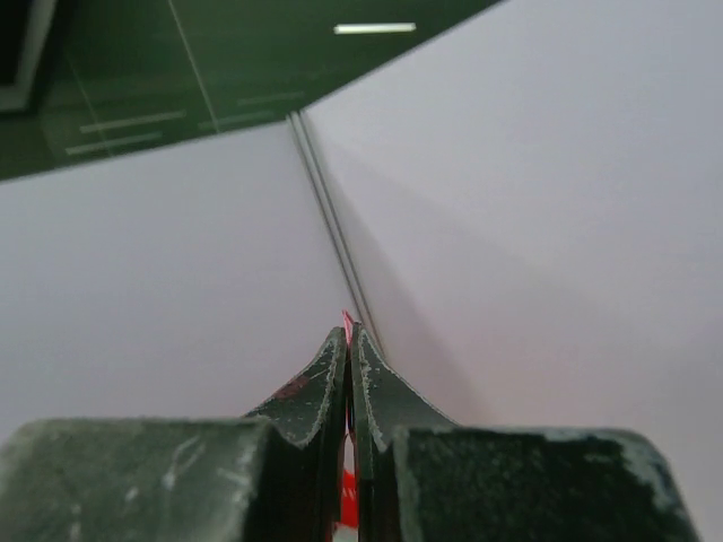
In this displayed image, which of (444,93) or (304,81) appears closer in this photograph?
(444,93)

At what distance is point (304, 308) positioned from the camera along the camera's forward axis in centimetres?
99.4

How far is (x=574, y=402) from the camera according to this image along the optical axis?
0.78 metres

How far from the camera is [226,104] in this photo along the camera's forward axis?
1982mm

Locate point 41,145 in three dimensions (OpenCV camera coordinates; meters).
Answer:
(-1.180, -0.478, 1.613)

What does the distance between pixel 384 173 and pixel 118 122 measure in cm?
136.6

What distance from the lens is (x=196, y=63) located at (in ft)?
6.28

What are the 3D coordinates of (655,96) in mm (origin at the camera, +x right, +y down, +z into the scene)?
(364, -221, 541)

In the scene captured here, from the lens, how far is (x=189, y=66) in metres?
1.89

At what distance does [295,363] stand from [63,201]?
0.53 m

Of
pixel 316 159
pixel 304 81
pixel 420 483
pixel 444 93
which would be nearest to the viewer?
pixel 420 483

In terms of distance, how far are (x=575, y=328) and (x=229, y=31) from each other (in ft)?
6.56

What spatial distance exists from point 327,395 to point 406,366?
101.4 cm

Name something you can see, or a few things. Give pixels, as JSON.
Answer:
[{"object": "pink-red strand", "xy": [346, 325]}]

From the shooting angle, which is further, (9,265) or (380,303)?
(380,303)

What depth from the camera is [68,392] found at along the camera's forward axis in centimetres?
72.0

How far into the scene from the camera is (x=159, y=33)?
6.006 ft

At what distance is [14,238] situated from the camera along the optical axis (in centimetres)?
70.5
